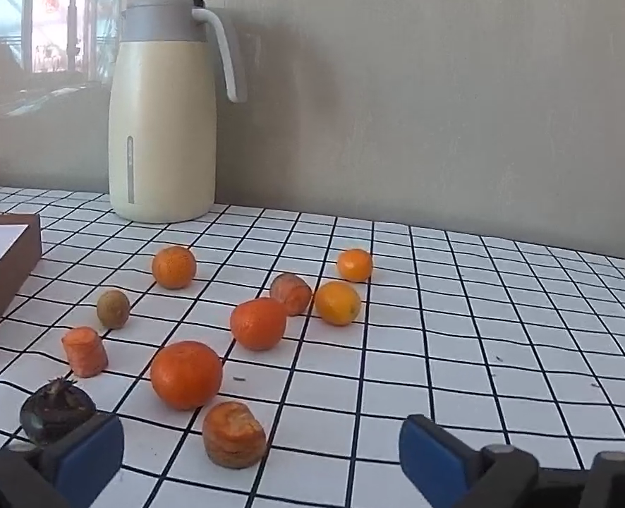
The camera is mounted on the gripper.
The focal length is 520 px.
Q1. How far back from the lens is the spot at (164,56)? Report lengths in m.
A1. 0.545 meters

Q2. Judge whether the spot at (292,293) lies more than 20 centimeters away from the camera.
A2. yes

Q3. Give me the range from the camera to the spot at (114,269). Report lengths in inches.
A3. 18.8 inches

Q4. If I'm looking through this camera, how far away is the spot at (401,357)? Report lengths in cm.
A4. 37.7 centimeters

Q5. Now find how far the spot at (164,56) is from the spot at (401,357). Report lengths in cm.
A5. 41.0 centimeters

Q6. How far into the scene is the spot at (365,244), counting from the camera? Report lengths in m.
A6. 0.595 meters

